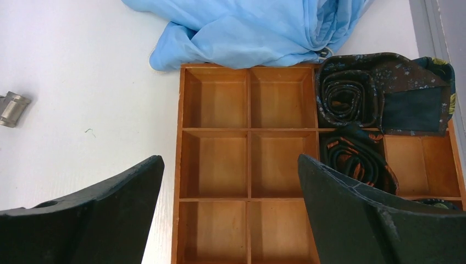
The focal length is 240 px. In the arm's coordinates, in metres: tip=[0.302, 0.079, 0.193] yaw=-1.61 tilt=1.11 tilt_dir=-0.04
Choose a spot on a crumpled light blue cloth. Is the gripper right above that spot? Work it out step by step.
Crumpled light blue cloth: at (247, 28)
Where the gripper would land: (231, 174)
Error right in the image: about 0.019 m
Error up in the image: about 0.152 m
Image right, in the arm's axes = (cos(yaw), sin(yaw)) = (cos(-1.61), sin(-1.61)) = (-0.039, -0.999)
Image up, in the arm's axes = (-sin(yaw), cos(yaw)) = (0.999, -0.039)
Move = error right * image right + error up * image up = 0.019 * (-0.039, -0.999) + 0.152 * (0.999, -0.039) = (0.151, -0.025) m
Target = tip + move = (0.302, 0.079) + (0.151, -0.025) = (0.453, 0.054) m
Distance to move = sqrt(0.151^2 + (-0.025)^2) = 0.153 m
Lined up (within 0.02 m)? 0.153 >= 0.02, so no
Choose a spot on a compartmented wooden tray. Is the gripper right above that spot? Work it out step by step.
Compartmented wooden tray: at (180, 165)
Where the gripper would land: (231, 174)
Error right in the image: about -0.061 m
Error up in the image: about 0.009 m
Image right, in the arm's axes = (cos(yaw), sin(yaw)) = (cos(-1.61), sin(-1.61)) = (-0.039, -0.999)
Image up, in the arm's axes = (-sin(yaw), cos(yaw)) = (0.999, -0.039)
Move = error right * image right + error up * image up = -0.061 * (-0.039, -0.999) + 0.009 * (0.999, -0.039) = (0.011, 0.061) m
Target = tip + move = (0.302, 0.079) + (0.011, 0.061) = (0.313, 0.140) m
Distance to move = sqrt(0.011^2 + 0.061^2) = 0.062 m
Lined up (within 0.02 m)? 0.062 >= 0.02, so no
